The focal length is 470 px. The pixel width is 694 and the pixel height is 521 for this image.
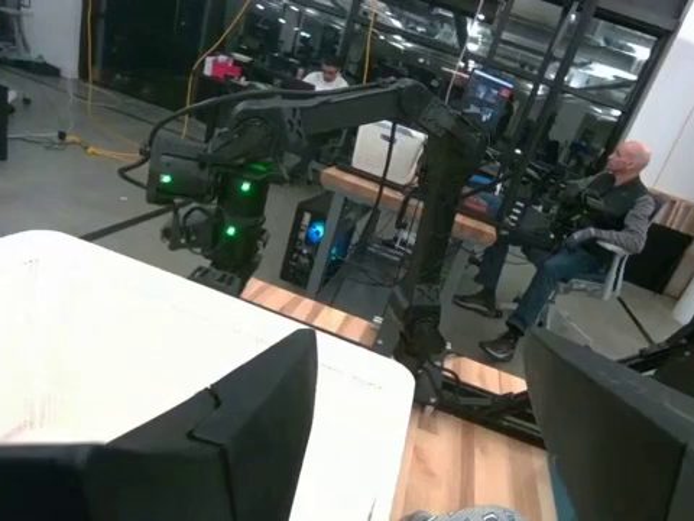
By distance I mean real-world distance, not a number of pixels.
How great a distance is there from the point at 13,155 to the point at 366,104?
3.77 metres

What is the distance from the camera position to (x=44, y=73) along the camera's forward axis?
4.93 meters

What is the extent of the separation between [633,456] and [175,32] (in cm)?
544.0

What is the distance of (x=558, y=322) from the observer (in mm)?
3147

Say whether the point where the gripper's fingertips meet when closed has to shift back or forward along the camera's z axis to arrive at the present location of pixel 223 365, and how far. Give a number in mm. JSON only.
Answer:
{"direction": "forward", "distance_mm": 328}

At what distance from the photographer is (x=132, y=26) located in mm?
4805

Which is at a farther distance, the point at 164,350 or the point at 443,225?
the point at 443,225

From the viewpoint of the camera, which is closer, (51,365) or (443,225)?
(51,365)

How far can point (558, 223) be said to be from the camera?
196.4 cm

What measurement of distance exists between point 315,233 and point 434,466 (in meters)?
2.05

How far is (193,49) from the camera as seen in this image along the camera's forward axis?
471.8cm

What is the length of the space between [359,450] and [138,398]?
0.22 metres

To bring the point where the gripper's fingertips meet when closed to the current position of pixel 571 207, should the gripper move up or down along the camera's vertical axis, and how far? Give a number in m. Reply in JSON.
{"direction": "up", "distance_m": 0.244}

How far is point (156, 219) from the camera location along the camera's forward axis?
3.18m

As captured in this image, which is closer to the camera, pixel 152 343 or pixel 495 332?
pixel 152 343

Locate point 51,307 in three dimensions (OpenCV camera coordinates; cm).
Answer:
(-27.4, 4.4, 45.5)

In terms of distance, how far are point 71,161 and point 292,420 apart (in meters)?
4.18

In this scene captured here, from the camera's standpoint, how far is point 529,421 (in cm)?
73.2

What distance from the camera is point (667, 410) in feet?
0.21

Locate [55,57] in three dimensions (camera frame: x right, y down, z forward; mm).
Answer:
(-2878, -2016, 4864)

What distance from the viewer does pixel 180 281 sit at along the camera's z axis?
44.3 centimetres

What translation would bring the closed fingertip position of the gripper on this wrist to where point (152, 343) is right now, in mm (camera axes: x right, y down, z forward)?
(-199, 57, 340)

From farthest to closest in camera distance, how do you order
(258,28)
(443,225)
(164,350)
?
(258,28), (443,225), (164,350)

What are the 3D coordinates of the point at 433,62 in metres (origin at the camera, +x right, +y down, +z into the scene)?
(0.811, -1.849, 4.334)

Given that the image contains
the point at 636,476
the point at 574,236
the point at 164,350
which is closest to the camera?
the point at 636,476

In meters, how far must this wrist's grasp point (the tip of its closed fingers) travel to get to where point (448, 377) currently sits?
0.70

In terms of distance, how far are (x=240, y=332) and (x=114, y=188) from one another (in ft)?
11.15
